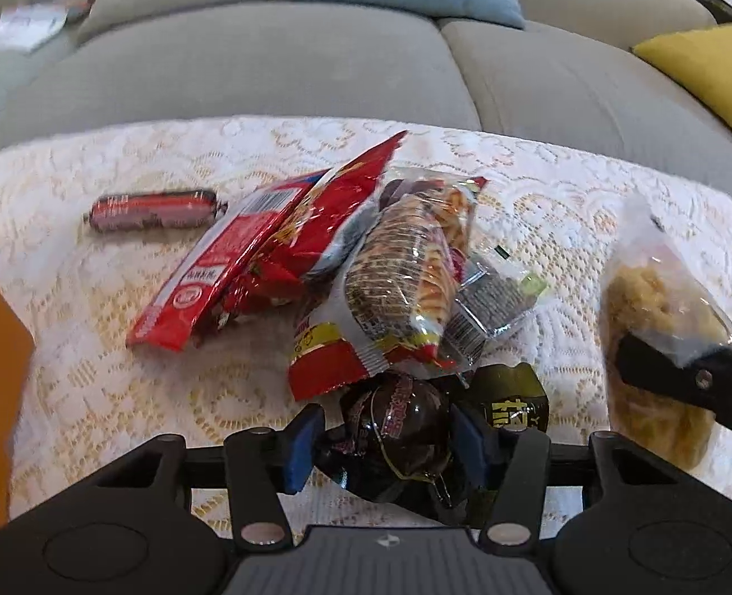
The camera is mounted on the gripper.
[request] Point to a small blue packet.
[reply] No small blue packet in view, so I can't say.
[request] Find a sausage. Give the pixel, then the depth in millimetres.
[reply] (155, 211), 225mm
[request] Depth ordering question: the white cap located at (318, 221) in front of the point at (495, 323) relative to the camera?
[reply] This photo doesn't show any white cap.
